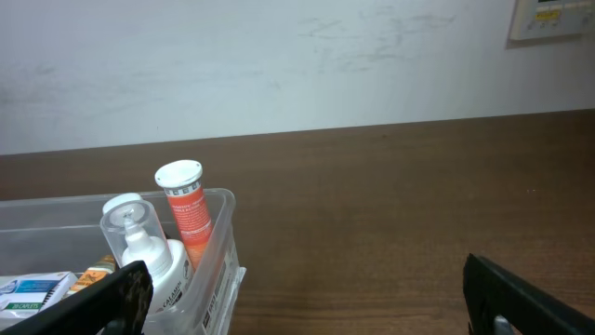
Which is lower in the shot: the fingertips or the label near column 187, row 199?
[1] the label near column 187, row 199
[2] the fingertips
[2]
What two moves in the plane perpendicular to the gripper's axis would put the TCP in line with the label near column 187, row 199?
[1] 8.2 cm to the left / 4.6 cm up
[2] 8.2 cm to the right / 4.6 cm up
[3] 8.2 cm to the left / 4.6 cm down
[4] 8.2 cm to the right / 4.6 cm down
[3]
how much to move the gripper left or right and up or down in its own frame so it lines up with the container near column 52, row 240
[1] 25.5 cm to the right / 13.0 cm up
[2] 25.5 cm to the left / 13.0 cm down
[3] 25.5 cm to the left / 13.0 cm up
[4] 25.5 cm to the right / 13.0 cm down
[2]
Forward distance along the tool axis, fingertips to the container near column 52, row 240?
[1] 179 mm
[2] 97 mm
[1]
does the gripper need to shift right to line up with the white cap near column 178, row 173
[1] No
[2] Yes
[1]
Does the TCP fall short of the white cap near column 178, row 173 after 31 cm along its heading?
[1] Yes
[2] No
[2]
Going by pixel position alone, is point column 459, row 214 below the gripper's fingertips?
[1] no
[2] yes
[1]
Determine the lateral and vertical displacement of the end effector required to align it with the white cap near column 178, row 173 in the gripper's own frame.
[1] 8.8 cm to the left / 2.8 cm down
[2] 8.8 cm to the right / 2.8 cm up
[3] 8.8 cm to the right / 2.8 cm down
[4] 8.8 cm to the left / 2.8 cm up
[1]
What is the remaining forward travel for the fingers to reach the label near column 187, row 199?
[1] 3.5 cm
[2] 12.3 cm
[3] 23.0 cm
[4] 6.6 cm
[2]
